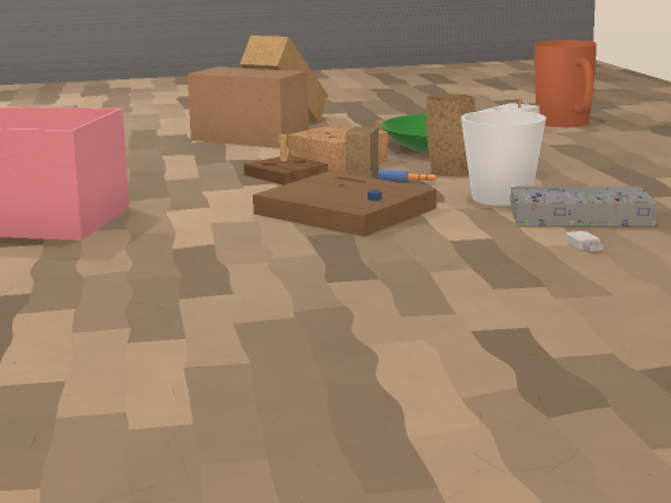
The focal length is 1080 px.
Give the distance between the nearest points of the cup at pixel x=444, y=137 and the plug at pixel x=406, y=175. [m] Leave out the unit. 0.029
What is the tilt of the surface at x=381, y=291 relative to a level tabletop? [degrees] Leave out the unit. 0
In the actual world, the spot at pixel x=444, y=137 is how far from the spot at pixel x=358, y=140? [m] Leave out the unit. 0.106
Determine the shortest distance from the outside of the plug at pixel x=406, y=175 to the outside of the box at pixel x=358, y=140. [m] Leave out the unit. 0.008
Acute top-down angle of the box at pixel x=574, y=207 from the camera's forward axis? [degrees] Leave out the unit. 86
